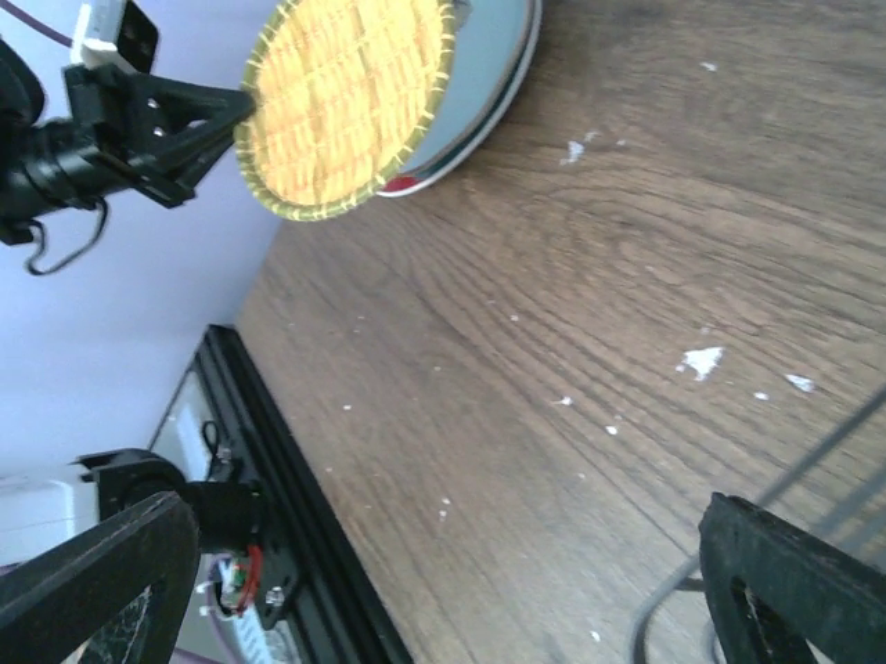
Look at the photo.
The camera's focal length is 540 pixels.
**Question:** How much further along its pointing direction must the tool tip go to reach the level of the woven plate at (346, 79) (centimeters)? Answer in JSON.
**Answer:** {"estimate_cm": 30.6}

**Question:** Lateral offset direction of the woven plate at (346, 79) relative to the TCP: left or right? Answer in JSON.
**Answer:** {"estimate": "left"}

